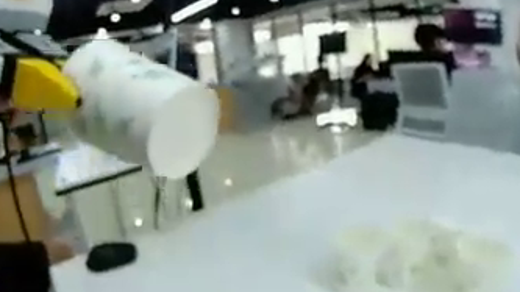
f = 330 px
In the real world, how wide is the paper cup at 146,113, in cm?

About 5.1 centimetres across.

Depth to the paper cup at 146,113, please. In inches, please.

The depth is 5.8 inches.

